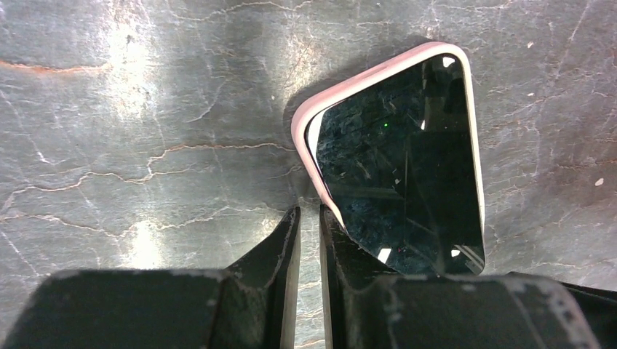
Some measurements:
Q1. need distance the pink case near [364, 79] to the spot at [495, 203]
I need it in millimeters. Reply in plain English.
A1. roughly 127 mm

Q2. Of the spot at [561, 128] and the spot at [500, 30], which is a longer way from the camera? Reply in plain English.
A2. The spot at [561, 128] is the farther one.

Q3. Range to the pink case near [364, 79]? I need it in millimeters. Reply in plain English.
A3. It's 122 mm away.

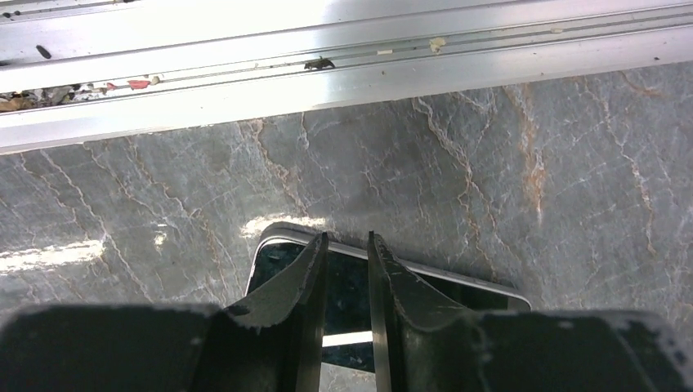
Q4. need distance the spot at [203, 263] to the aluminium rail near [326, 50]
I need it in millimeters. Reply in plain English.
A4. roughly 117 mm

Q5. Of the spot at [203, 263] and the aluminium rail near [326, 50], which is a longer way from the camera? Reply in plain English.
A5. The spot at [203, 263] is the farther one.

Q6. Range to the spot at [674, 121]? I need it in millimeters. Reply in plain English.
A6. It's 161 mm away.

